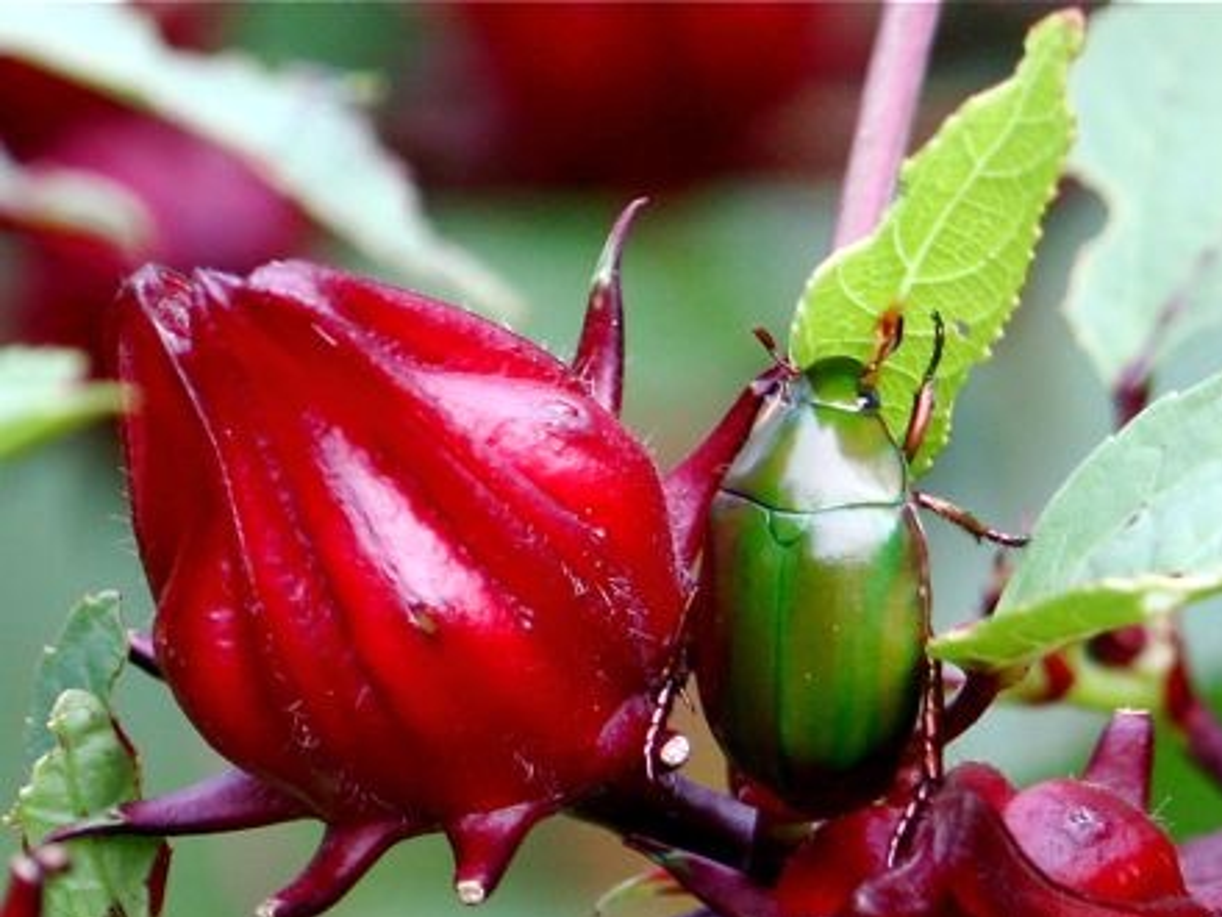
What's the camera depth reading for the green beetle in mm?
approximately 257 mm

how far the red roselle fruit at <398, 562> from the green leaf at <953, 234>
(in mm)
approximately 45 mm

Need depth of the green leaf at <953, 234> from the camera. (in mm)
approximately 266 mm

distance from point <648, 754> to the green beetle at <820, 590> in mm?
approximately 15 mm

how far away is the red roselle fruit at <398, 562> from the camera in this shot
(in mm)
approximately 248 mm

Where along the depth axis is point <148, 376>, counting from the camera in mm?
approximately 251 mm

Estimate how far from the lens point <240, 512> is. (in mm)
approximately 249 mm

